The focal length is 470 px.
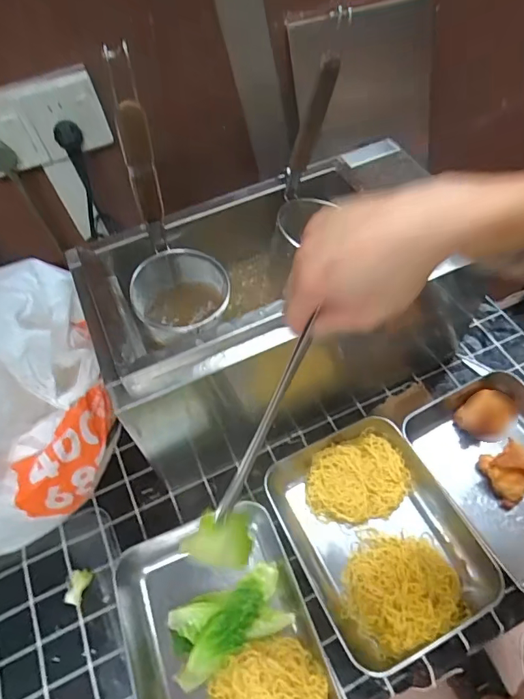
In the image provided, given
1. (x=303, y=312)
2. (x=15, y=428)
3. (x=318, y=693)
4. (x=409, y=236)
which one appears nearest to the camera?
(x=409, y=236)

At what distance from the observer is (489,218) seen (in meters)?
0.295

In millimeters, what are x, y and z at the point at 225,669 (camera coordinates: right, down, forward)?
(-39, 348, 506)

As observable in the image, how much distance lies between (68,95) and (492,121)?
0.838 m

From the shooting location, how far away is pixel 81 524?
62.8 cm

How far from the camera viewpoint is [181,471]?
0.647 meters

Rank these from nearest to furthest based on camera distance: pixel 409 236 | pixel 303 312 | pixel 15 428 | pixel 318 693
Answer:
pixel 409 236 < pixel 303 312 < pixel 318 693 < pixel 15 428

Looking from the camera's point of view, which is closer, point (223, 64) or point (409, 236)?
point (409, 236)

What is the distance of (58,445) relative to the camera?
0.547 metres

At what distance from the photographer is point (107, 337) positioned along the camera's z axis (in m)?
0.481

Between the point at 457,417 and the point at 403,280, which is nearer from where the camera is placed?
the point at 403,280

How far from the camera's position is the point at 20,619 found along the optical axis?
22.43 inches

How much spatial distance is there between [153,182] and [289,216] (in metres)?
0.184

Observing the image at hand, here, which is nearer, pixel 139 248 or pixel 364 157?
pixel 139 248

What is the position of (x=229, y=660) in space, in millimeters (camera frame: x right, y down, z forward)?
(-35, 341, 511)

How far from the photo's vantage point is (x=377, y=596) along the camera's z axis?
53.8 cm

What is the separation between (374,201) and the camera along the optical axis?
1.020 ft

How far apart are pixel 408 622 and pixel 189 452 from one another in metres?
0.334

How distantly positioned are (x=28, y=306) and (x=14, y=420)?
0.460ft

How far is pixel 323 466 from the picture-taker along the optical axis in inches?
24.55

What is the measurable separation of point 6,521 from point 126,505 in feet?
0.472

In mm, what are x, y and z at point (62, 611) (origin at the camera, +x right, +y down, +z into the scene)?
(-244, 320, 569)

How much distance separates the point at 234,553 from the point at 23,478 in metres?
0.290
